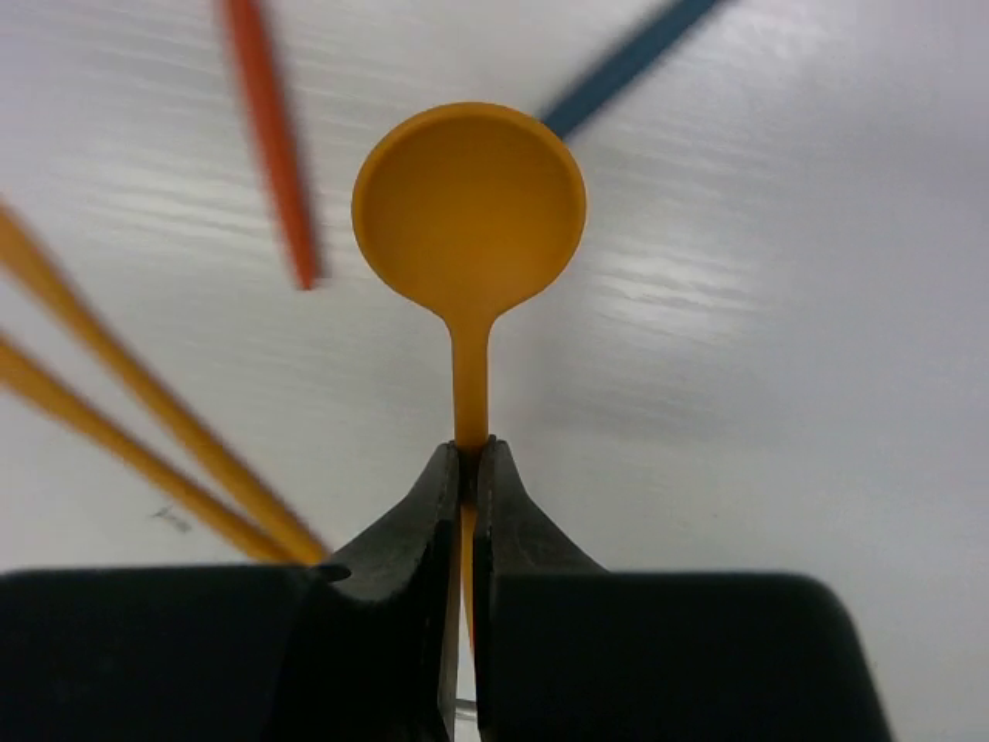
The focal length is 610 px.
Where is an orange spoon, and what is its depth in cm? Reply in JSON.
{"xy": [469, 207], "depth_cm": 11.5}
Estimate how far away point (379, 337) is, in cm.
17.0
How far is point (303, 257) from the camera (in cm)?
15.6
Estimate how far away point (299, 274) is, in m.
0.158
